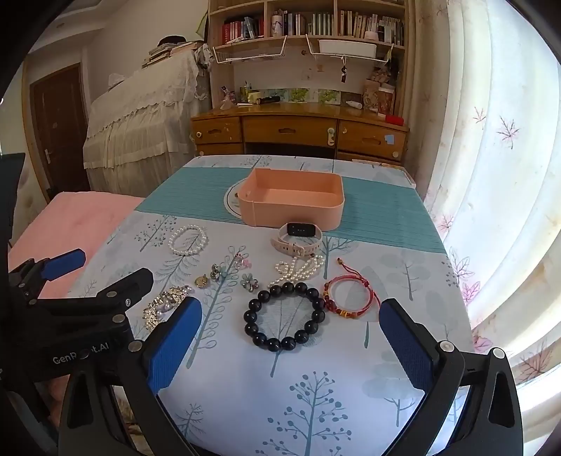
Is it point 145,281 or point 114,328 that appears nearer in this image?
point 114,328

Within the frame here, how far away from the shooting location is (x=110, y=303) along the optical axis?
0.073 metres

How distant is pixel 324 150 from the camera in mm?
1002

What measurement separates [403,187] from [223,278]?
0.453 m

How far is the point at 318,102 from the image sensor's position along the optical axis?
1282 millimetres

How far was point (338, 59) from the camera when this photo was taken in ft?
3.375

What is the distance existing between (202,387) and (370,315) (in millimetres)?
203

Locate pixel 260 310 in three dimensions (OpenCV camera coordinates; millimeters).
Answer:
(-34, 81, 240)

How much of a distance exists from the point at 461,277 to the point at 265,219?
0.495 metres

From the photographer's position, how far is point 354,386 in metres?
0.170

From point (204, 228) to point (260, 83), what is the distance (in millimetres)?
1447

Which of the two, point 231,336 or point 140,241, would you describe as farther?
point 140,241

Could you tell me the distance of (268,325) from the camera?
0.226 metres

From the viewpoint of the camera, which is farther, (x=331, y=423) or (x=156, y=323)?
(x=156, y=323)

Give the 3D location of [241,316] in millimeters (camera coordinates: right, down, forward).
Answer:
(-56, 87, 234)

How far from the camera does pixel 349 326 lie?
8.74 inches

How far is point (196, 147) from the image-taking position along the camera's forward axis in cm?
121.4
